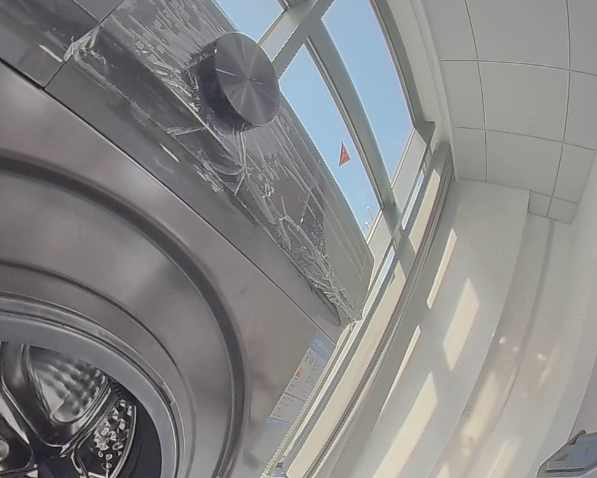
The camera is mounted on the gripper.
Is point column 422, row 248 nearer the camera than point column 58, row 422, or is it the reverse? Should be point column 58, row 422.
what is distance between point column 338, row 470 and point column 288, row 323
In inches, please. They're about 93.7 inches apart.
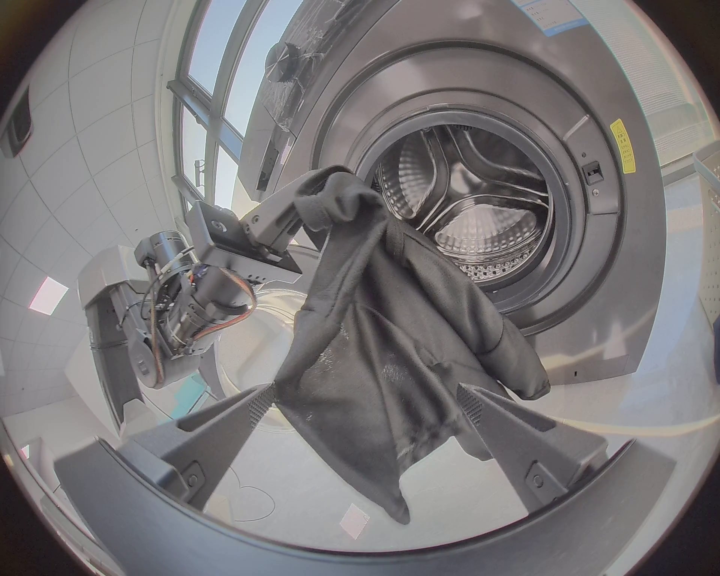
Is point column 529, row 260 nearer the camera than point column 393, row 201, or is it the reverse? Should be point column 529, row 260.
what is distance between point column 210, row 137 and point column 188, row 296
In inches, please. They're about 83.0 inches apart.
